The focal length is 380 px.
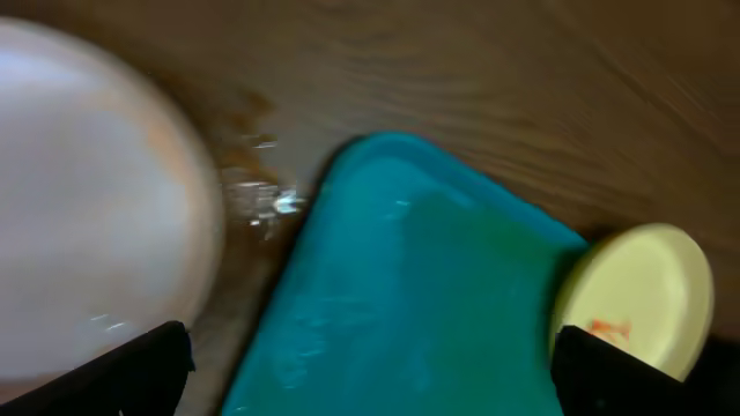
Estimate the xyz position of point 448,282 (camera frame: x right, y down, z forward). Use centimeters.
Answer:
(5.8, 5.6, 28.7)

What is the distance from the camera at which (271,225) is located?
0.776 ft

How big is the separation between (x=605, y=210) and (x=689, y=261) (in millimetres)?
104

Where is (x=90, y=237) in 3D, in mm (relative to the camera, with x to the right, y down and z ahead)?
(-147, 15, 195)

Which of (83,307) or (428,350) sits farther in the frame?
(428,350)

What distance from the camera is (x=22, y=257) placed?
7.27 inches

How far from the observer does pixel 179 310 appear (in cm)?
21.4

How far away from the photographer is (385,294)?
0.880 ft

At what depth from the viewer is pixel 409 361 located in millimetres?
280

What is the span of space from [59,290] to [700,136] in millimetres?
569

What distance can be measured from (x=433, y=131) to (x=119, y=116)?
195 millimetres

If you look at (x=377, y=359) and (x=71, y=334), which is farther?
(x=377, y=359)

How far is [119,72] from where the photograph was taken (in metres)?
0.196

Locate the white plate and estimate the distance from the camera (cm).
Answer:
[94,198], 19.3 cm

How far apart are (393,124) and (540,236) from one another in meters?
0.163

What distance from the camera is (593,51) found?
33.1cm

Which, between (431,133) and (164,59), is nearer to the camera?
(164,59)

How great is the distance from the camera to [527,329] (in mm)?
323
